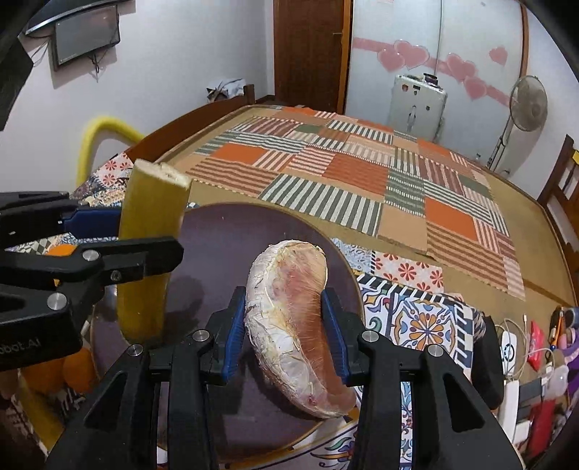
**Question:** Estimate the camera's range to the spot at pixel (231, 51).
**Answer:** approx. 146.3 cm

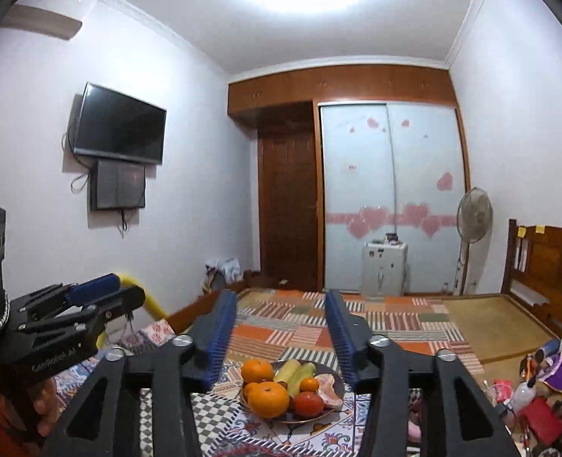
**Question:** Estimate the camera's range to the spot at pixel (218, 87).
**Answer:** approx. 227.4 cm

